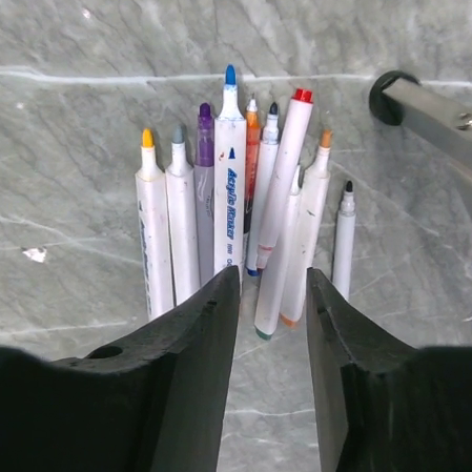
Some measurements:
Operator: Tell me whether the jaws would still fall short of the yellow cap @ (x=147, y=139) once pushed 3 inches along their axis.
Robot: no
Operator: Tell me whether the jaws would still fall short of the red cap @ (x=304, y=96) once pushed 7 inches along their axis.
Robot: no
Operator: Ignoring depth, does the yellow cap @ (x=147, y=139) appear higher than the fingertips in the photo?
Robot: yes
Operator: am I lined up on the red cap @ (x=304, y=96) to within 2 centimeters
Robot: no
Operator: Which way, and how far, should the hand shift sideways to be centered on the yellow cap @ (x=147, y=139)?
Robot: 5.1 centimeters left
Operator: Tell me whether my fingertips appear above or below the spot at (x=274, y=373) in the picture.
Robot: above
